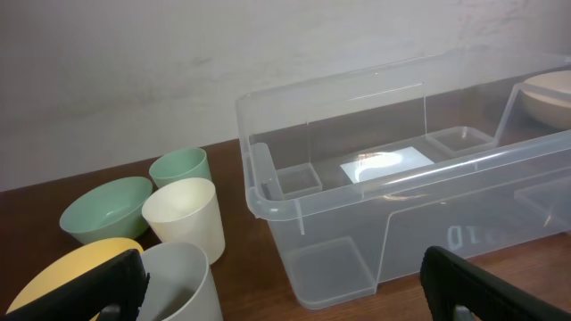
The green bowl near column 102, row 217 stays put; if you carried the container near column 403, row 161 there, would you move it right or left across the image?
left
To bring the yellow bowl near column 92, row 254 to the container near column 403, row 161, is the motion to the right or to the left in the image?
right
Direction in the image for moving the yellow bowl near column 92, row 254 to the container near column 403, row 161? Answer up or down.
up
